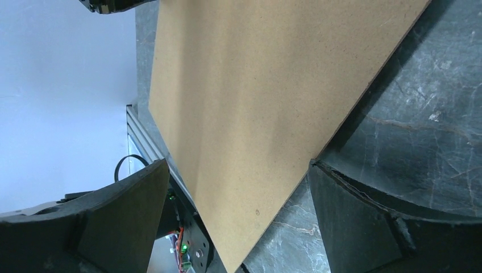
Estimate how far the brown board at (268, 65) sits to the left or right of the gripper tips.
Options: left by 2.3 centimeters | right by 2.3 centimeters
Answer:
right by 2.3 centimeters
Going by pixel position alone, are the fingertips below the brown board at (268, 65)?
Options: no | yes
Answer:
yes
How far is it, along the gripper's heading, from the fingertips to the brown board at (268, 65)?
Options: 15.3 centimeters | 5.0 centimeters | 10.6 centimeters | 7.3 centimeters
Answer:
7.3 centimeters
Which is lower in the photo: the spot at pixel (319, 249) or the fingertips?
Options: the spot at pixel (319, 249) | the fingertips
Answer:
the spot at pixel (319, 249)
